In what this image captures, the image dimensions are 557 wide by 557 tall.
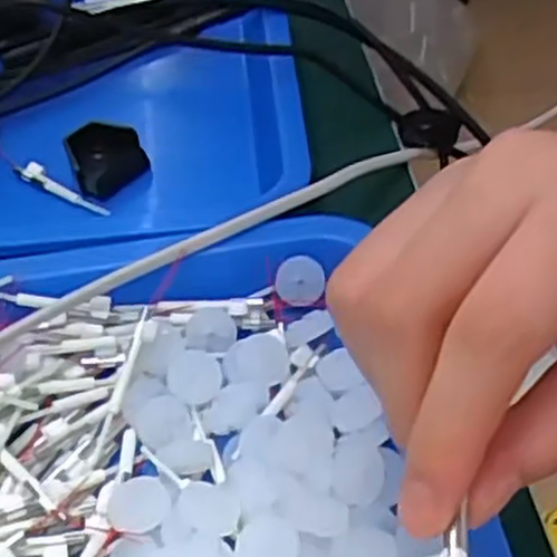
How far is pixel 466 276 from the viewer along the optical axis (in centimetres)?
17.7

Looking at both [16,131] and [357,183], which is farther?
[16,131]

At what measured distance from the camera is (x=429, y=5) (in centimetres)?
162.0

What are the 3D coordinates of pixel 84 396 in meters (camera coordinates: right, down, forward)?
(-0.076, 0.046, 0.327)

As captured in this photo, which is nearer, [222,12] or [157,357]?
[157,357]

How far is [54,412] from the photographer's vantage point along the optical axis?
0.321 m

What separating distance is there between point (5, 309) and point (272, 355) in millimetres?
112

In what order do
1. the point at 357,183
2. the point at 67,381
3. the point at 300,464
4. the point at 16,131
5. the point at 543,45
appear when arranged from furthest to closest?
the point at 543,45
the point at 16,131
the point at 357,183
the point at 67,381
the point at 300,464

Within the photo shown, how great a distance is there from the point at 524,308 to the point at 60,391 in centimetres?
21.0

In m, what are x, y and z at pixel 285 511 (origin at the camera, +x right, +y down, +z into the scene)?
(0.002, 0.077, 0.277)

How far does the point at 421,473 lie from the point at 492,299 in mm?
38

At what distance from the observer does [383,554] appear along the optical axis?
269 millimetres

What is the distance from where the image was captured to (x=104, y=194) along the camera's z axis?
0.417 meters

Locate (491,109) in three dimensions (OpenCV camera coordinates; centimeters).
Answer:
(42.6, -33.6, 172.1)

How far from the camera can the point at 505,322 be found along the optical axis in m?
0.165

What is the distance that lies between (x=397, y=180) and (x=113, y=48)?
0.185 meters

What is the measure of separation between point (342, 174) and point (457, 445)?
22.6 cm

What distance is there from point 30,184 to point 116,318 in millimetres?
114

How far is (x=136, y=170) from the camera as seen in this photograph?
430mm

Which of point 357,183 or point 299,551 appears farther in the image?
point 357,183

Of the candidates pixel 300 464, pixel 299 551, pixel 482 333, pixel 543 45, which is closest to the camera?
pixel 482 333

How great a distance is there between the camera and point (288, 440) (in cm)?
30.1

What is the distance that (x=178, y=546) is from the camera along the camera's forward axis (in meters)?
0.266
